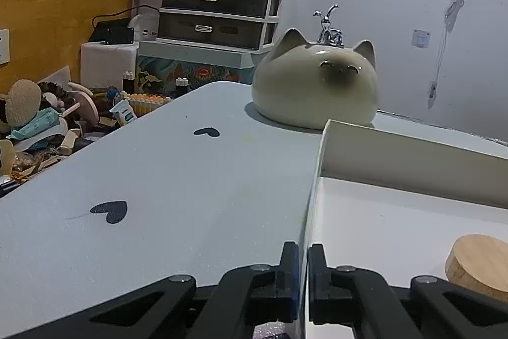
To get to the round wooden block seen at 485,265, must the ceramic cat-shaped pot seen at 307,84 move right or left in the picture? right
Which way must the shallow white box seen at 392,202 move to reach the ceramic cat-shaped pot seen at 307,84, left or right? left
So to get the round wooden block seen at 485,265 to the ceramic cat-shaped pot seen at 307,84, are we moving it closer to the camera or farther from the camera? farther
Does the shallow white box seen at 392,202 lie closer to the camera than the round wooden block seen at 485,265, or farther from it? farther
In this gripper camera view, is the ceramic cat-shaped pot seen at 307,84 too wide to fit between fingers that open to 5 centimeters? (yes/no) yes
